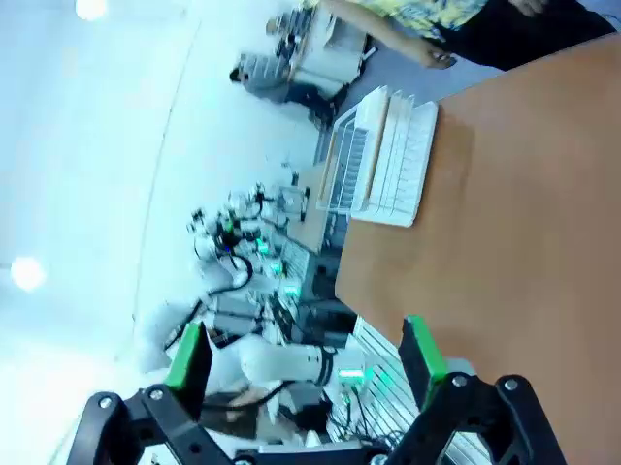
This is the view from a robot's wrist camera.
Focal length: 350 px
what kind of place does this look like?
it looks like a robotics lab or workshop with several robot arms in the background.
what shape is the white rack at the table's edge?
it's roughly a rectangular box with open wire sides.
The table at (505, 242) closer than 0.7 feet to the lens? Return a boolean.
false
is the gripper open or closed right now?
it's open, with a wide gap between the two fingers.
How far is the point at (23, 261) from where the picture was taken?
That's 13.8 feet.
